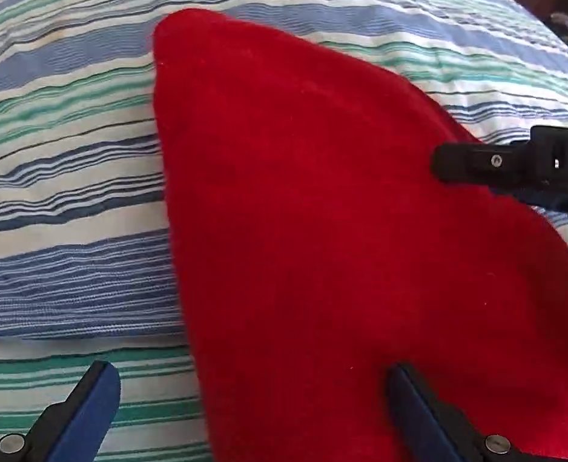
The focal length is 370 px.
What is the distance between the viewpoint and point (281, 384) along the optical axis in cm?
10.1

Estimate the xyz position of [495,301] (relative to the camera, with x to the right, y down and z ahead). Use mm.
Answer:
(87, 27, 132)

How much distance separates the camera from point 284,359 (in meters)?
0.104

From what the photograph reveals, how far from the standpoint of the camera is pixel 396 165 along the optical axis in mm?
152

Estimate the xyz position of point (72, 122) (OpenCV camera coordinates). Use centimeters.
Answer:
(-11.7, -6.4, 17.9)

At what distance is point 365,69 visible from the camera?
0.570 feet

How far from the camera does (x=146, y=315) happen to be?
0.127 metres

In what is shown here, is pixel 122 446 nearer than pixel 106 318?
Yes

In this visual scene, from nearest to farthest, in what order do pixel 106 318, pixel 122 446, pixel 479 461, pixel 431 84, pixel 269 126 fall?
1. pixel 479 461
2. pixel 122 446
3. pixel 106 318
4. pixel 269 126
5. pixel 431 84

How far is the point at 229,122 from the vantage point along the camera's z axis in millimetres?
142

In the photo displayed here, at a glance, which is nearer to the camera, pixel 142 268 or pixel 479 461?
pixel 479 461

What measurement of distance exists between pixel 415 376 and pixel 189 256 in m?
0.081

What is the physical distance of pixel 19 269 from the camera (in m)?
0.128

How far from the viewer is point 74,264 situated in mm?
134

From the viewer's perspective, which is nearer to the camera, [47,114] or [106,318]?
[106,318]

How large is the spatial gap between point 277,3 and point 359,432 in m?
0.309

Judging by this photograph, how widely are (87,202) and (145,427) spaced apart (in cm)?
10.1

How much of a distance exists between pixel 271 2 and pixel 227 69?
16.8 cm

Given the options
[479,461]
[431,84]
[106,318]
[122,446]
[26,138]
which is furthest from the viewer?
[431,84]

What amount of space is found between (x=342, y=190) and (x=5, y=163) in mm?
173

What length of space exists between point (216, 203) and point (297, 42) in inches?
4.26

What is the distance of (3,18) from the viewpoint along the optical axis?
25.1cm

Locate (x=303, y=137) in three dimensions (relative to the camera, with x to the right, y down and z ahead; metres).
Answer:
(0.008, -0.038, 0.147)
